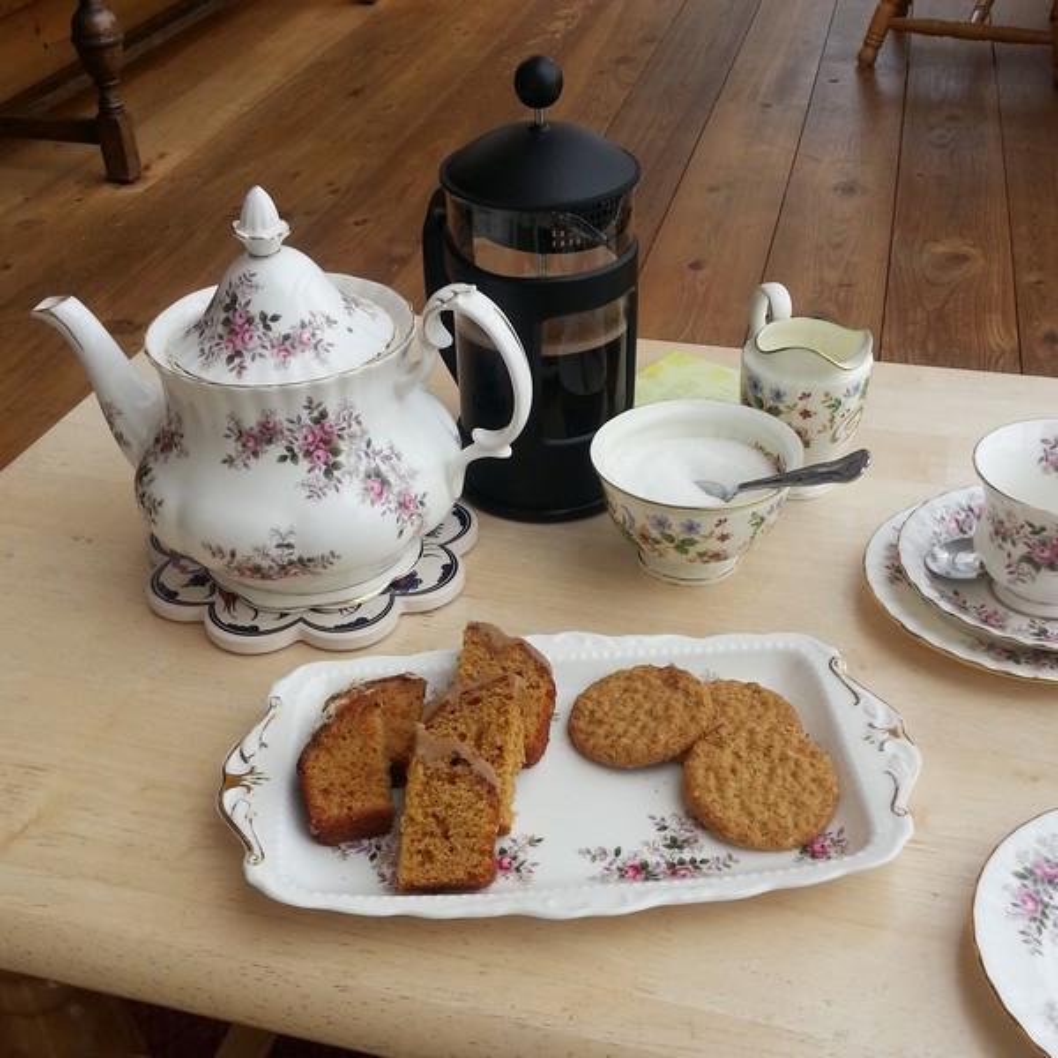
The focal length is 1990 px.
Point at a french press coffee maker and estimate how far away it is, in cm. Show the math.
Pixel: (547, 293)
Opposite edges: (533, 57), (547, 519)
Size in the image = sqrt((547 - 533)^2 + (519 - 57)^2) = 462 px
Real size ≈ 23.4 cm
Distance = focal length * real size / size in the image = 1990 * 23.4 / 462 = 100.8 cm
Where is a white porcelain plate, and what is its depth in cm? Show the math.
Pixel: (579, 796)
Opposite edges: (224, 817), (917, 769)
Size in the image = sqrt((917 - 224)^2 + (817 - 769)^2) = 695 px
Real size ≈ 30.1 cm
Distance = focal length * real size / size in the image = 1990 * 30.1 / 695 = 86.2 cm
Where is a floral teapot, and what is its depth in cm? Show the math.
Pixel: (291, 420)
Opposite edges: (34, 314), (506, 455)
Size in the image = sqrt((506 - 34)^2 + (455 - 314)^2) = 493 px
Real size ≈ 23.0 cm
Distance = focal length * real size / size in the image = 1990 * 23.0 / 493 = 92.8 cm
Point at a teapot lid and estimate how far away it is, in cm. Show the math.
Pixel: (277, 314)
Opposite edges: (177, 328), (394, 321)
Size in the image = sqrt((394 - 177)^2 + (328 - 321)^2) = 217 px
Real size ≈ 10.0 cm
Distance = focal length * real size / size in the image = 1990 * 10.0 / 217 = 91.7 cm
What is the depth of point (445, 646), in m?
0.965
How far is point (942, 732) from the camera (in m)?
0.905
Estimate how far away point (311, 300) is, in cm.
91.8
